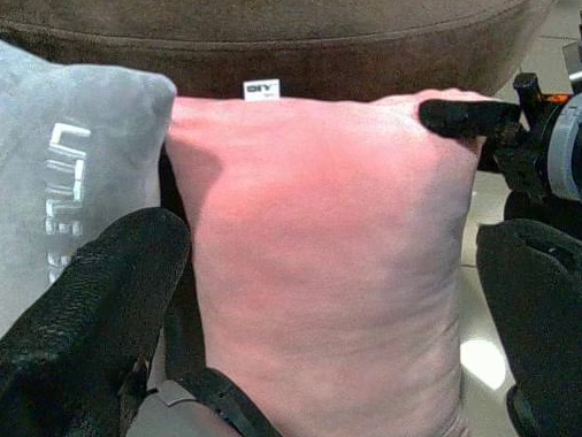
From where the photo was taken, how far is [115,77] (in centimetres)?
28.8

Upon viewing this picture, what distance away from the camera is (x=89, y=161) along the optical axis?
28.8 centimetres

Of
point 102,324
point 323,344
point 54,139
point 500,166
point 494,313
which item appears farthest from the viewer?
point 323,344

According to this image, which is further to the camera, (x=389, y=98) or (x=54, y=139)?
(x=389, y=98)

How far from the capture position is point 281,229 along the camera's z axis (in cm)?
35.2

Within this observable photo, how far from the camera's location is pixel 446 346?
43.2cm

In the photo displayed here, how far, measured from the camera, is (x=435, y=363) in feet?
1.418

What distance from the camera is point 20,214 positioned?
30.6cm

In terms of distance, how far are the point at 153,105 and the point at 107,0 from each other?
0.113m

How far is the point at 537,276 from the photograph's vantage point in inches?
3.22

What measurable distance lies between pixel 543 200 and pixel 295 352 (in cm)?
22.1

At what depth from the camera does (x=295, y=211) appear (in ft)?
1.134

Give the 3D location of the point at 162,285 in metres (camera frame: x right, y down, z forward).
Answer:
(-0.024, 0.012, 0.088)

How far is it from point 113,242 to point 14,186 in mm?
266

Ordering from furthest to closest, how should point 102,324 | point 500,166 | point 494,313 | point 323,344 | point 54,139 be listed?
1. point 323,344
2. point 500,166
3. point 54,139
4. point 494,313
5. point 102,324

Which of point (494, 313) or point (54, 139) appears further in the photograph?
point (54, 139)

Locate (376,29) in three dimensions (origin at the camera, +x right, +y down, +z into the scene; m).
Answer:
(0.065, -0.143, 0.350)

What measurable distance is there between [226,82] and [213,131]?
0.150ft

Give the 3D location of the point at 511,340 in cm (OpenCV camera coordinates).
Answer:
(4.2, 2.3, 9.1)

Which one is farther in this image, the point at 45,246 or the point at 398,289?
the point at 398,289

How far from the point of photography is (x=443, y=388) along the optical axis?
0.457m

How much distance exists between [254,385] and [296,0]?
0.319 metres

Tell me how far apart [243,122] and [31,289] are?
0.639 feet
